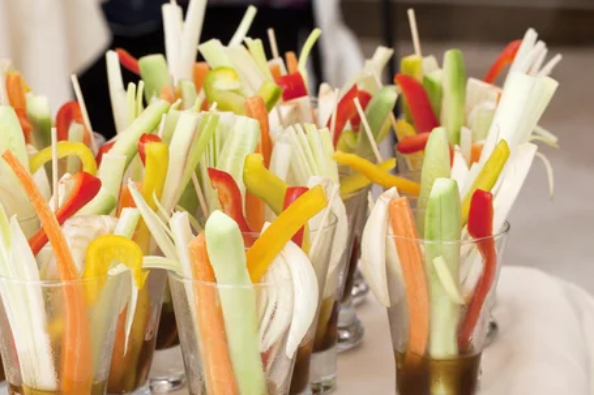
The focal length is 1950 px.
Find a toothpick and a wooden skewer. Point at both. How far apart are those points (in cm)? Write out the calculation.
Toothpick: at (55, 166), depth ≈ 82.5 cm
Wooden skewer: at (368, 131), depth ≈ 92.4 cm
Offset in the image plane ≈ 14.3 cm
Depth offset = 92.4 − 82.5 = 9.9 cm
Straight-line distance = √(offset in the image plane² + depth offset²) = √(14.3² + 9.9²) = 17.4 cm
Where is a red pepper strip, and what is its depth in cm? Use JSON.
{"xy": [488, 256], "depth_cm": 87.2}
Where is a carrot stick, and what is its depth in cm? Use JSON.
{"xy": [71, 293], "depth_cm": 81.0}
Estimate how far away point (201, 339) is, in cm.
82.2
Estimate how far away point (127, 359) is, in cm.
91.4
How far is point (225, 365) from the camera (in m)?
0.822
